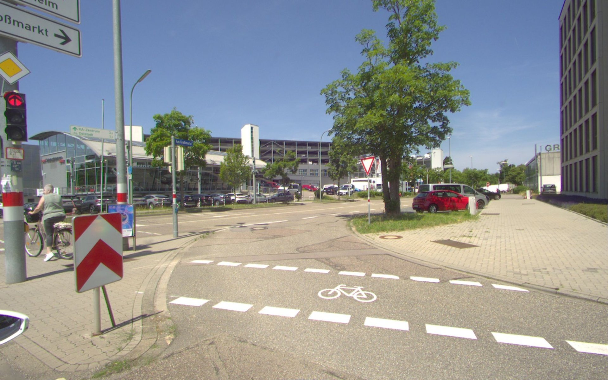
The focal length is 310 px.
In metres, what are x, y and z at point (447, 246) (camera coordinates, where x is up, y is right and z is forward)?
(-1.36, 4.01, 8.74)

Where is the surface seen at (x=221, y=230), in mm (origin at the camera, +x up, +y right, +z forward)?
(-1407, -3500, 13122)

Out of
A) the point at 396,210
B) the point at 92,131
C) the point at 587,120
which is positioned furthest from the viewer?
the point at 587,120

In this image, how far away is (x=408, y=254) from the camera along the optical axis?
810 cm

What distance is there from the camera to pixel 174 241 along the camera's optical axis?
9.97 meters

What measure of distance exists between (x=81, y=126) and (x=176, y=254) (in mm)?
3972

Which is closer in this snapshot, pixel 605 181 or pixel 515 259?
pixel 515 259

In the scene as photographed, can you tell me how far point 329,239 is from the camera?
34.6ft

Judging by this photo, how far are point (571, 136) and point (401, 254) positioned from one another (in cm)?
4115

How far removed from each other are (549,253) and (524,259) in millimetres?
997

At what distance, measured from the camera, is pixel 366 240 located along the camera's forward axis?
10.3m

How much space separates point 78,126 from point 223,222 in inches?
370

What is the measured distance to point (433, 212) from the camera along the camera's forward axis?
59.0 ft

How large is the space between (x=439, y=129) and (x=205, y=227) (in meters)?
12.6

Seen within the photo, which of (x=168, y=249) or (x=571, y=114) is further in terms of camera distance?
(x=571, y=114)

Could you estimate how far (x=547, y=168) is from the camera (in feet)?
188

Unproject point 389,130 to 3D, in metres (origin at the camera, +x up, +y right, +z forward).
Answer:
(2.76, 3.73, 13.64)

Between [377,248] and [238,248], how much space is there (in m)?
3.97

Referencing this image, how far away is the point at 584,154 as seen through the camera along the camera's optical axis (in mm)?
30032

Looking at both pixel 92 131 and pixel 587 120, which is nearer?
pixel 92 131

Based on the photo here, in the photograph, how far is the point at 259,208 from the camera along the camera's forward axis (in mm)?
30441

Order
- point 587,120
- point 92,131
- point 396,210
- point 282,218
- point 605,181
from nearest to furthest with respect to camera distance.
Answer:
1. point 92,131
2. point 396,210
3. point 282,218
4. point 605,181
5. point 587,120

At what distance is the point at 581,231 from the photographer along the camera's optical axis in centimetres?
1024
